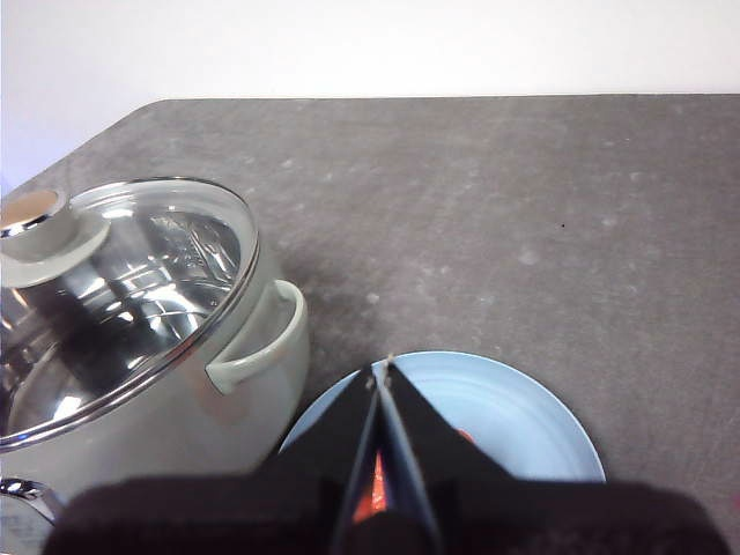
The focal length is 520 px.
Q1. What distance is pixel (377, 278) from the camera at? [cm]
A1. About 49.2 cm.

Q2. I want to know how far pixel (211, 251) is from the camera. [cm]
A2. About 40.6 cm.

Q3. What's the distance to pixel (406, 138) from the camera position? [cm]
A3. About 69.3 cm.

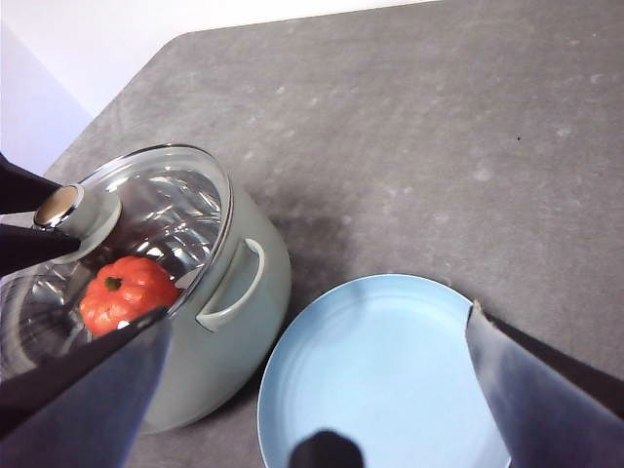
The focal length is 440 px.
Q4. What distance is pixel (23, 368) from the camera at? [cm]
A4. About 34.4 cm.

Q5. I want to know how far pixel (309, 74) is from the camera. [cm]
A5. About 68.3 cm.

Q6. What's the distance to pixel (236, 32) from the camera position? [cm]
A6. About 88.8 cm.

